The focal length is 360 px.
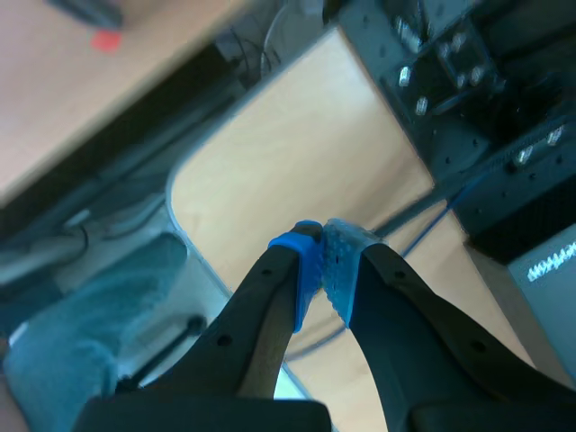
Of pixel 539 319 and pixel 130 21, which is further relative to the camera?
pixel 130 21

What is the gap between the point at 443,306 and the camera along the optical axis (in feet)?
0.263

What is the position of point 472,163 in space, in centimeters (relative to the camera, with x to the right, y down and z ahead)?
(17.5, -5.8, 33.9)

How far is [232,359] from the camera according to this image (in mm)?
66

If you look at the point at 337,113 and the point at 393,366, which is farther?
the point at 337,113

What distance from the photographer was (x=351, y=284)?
11.2 centimetres

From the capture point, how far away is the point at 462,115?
1.078 feet

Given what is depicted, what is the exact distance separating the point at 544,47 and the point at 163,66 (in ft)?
1.031

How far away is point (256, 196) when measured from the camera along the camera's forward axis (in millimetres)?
352

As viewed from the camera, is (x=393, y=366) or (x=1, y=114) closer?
(x=393, y=366)

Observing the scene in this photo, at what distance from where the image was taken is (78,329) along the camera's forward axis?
2.124ft

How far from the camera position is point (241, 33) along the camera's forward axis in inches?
37.85

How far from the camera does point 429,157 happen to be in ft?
1.117

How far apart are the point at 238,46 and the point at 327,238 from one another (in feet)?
3.171

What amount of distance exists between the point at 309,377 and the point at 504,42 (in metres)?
0.356

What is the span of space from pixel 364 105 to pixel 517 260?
7.45 inches

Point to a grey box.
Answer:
[549,269]

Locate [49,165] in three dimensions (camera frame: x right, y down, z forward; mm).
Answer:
(-257, -62, 374)
